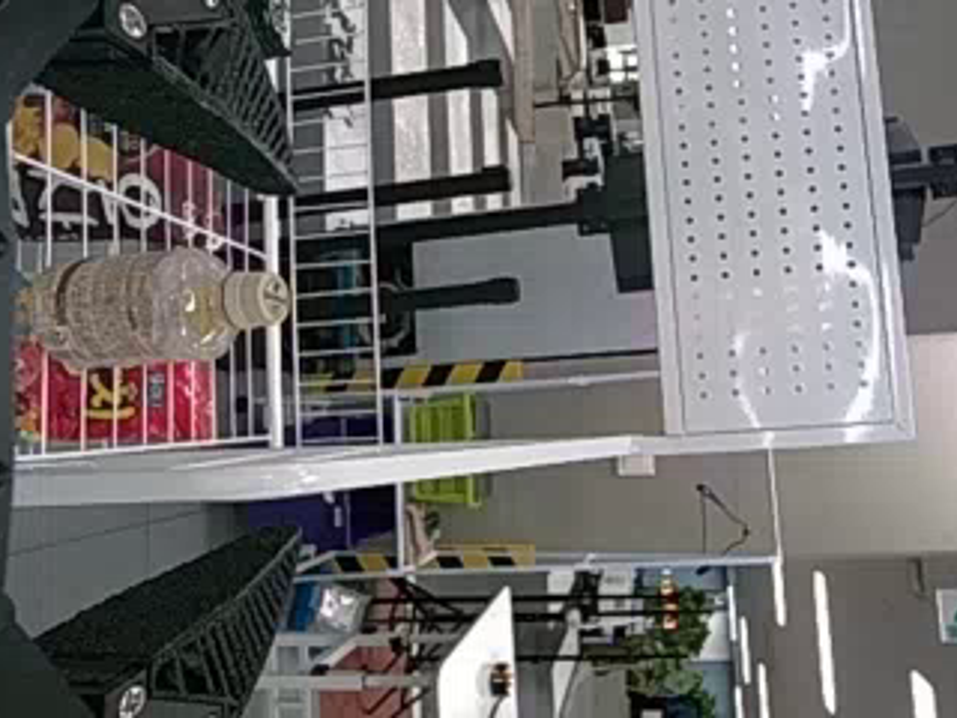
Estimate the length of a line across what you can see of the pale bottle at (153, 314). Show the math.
Physical span ≈ 5.6 cm
Edge pixels: (148, 253), (157, 360)
Span in the image = √((157 - 148)² + (360 - 253)²) = 107 px
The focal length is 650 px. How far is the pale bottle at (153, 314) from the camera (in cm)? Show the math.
Distance = focal length × physical span / span in the image = 650 × 5.6 / 107 = 34.0 cm
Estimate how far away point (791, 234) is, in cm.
52.2
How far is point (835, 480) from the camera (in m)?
1.89
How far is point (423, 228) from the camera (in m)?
1.49
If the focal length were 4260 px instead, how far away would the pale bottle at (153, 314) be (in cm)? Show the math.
Distance = focal length × physical span / span in the image = 4260 × 5.6 / 107 = 223.0 cm
